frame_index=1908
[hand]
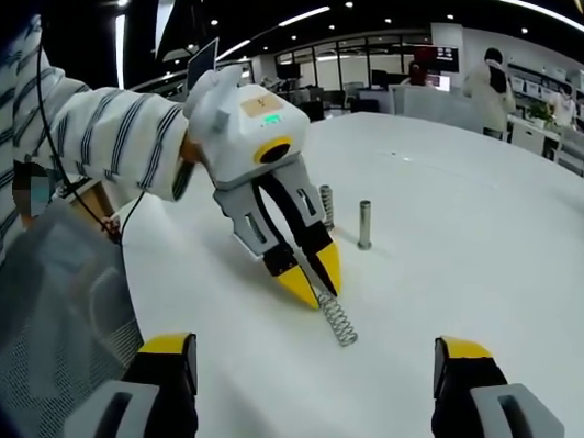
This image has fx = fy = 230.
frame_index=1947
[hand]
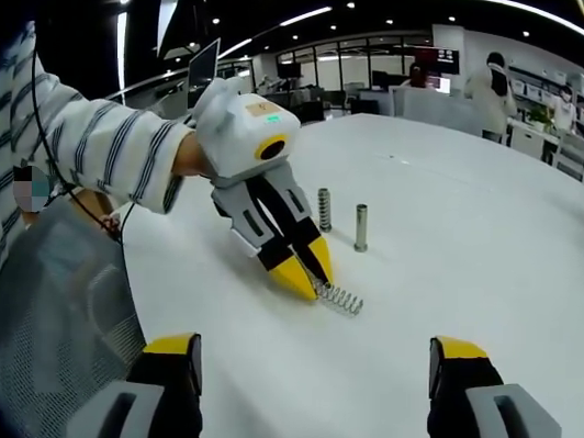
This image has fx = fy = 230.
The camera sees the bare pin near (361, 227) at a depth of 10 inches.
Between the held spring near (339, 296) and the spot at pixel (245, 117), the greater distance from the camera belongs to the held spring near (339, 296).
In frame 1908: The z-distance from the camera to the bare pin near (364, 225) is 10 inches.
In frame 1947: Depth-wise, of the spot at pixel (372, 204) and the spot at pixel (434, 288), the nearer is the spot at pixel (434, 288).
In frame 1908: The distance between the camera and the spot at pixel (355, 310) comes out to 8 inches.
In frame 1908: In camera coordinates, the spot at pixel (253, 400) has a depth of 5 inches.
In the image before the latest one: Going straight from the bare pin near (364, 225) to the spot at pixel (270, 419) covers 8 inches.
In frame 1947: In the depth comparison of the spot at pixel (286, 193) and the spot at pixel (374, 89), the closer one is the spot at pixel (286, 193).
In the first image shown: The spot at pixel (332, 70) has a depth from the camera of 196 inches.
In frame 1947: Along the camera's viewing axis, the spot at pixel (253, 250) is 8 inches out.
